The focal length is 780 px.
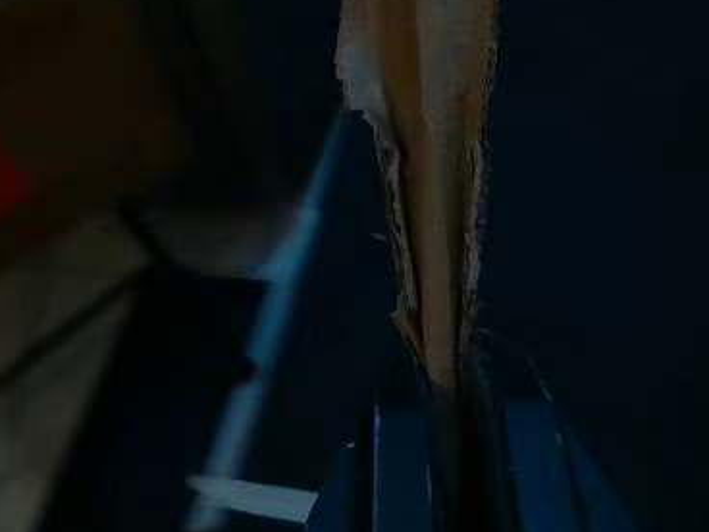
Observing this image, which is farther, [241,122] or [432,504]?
[241,122]

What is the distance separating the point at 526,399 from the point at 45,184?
1.704 feet

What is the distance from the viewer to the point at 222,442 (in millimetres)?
887

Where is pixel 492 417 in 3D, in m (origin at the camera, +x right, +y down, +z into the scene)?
(0.015, 0.016, 0.083)

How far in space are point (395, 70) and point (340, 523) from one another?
0.05 metres

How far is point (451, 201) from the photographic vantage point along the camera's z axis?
9.0cm

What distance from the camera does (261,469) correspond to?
0.86 metres

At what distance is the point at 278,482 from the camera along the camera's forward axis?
0.84m

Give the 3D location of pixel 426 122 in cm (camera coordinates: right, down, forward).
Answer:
(0.9, -1.7, 9.3)

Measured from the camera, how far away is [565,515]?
0.07 metres

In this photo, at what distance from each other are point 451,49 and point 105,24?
46.9 centimetres

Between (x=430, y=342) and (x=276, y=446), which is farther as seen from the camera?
(x=276, y=446)

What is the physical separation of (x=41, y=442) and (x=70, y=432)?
3.6 cm

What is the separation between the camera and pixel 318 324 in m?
0.96

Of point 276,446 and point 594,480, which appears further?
point 276,446

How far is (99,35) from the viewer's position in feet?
1.68

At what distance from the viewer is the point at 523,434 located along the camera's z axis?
0.261 ft

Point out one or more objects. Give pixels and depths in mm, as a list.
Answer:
- cardboard scrap [424, 51]: 94 mm
